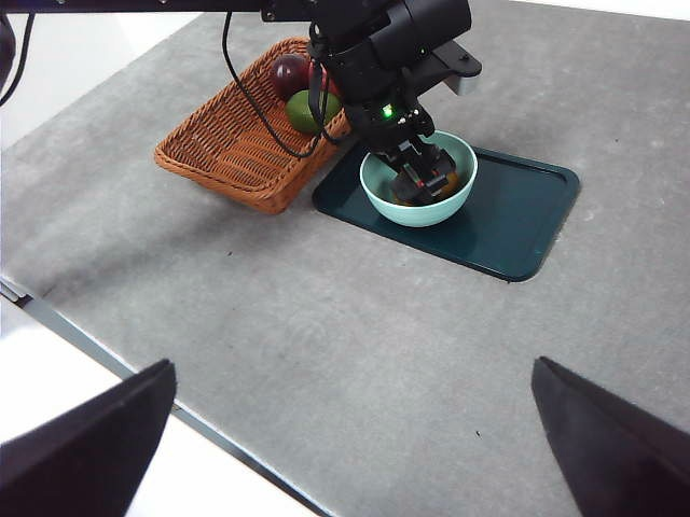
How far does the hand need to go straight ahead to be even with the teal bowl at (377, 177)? 412 mm ahead.
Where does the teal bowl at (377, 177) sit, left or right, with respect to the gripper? Easy: right.
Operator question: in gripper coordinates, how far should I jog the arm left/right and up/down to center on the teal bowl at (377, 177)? It's 26 mm to the right and 36 mm down.
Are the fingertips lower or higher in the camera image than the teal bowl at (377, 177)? The fingertips are lower in the camera image.
